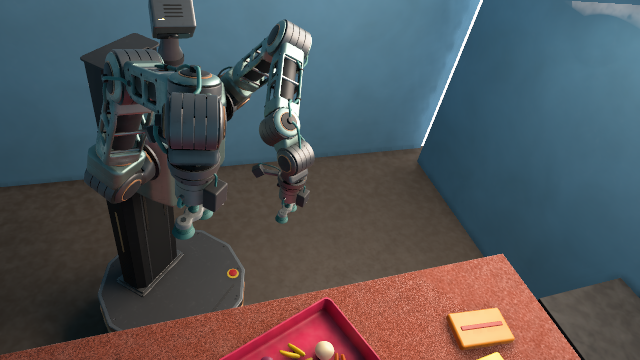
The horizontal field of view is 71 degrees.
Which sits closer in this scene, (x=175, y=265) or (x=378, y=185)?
(x=175, y=265)

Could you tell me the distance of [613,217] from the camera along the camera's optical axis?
1.79 meters

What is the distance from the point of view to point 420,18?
2.45 m

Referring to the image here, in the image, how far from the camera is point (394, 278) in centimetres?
145.4

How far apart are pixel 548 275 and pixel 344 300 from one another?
126.2 cm

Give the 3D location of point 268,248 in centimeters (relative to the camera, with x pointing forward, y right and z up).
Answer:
(233.4, -26.6, -35.4)

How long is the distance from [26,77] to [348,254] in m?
1.72

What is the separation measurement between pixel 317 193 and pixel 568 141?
1.34 metres

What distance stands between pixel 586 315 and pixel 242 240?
5.081ft

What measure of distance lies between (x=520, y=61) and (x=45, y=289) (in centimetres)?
239.7

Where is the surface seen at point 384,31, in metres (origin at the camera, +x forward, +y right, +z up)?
(2.432, 0.347, 0.799)

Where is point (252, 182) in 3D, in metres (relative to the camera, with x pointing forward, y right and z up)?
(2.668, -0.399, -0.015)

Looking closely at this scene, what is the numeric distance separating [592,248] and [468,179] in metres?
0.81

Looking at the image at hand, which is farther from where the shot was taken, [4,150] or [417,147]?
[417,147]

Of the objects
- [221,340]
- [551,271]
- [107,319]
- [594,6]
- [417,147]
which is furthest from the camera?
[417,147]

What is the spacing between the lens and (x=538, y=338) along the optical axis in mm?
1379

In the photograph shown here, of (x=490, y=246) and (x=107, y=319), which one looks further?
(x=490, y=246)

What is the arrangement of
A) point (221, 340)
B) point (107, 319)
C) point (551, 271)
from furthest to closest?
1. point (551, 271)
2. point (107, 319)
3. point (221, 340)

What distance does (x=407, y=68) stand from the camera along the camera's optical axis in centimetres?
266.1

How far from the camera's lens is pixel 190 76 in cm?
60.5

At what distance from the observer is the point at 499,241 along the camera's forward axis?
2411mm

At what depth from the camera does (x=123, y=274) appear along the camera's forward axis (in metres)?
1.73

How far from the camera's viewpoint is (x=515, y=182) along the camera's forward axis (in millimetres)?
2260
